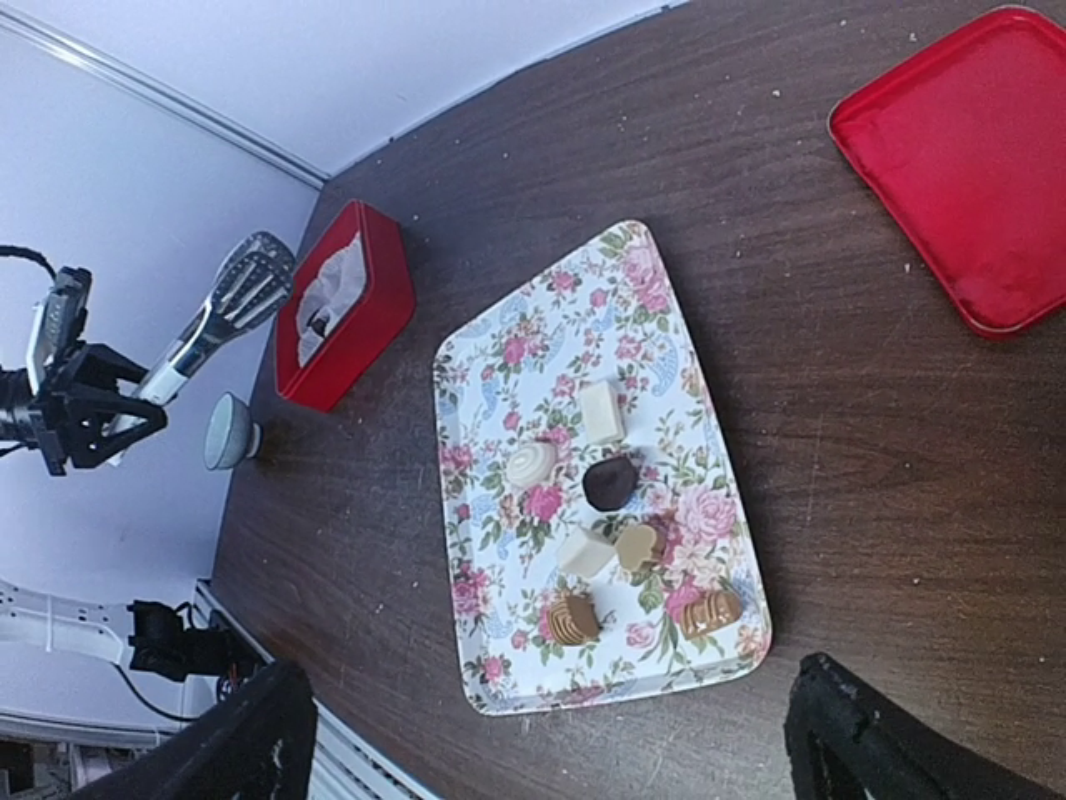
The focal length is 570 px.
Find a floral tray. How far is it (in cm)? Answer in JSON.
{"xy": [597, 317], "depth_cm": 38.4}
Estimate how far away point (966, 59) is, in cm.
24.4
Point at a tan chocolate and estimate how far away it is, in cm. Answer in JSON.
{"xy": [717, 609], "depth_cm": 25.3}
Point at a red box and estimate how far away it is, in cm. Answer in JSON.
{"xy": [383, 309], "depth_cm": 52.6}
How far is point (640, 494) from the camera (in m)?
0.32
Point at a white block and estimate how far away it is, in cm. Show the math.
Location: (602, 415)
Opposite edges: (593, 383), (607, 442)
Span in pixels = sqrt((607 - 593)**2 + (442 - 383)**2) = 61 px
True span ~ 3.8 cm
Distance = focal length * true span / span in pixels = 570 * 3.8 / 61 = 35.5 cm
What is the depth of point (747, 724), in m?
0.24
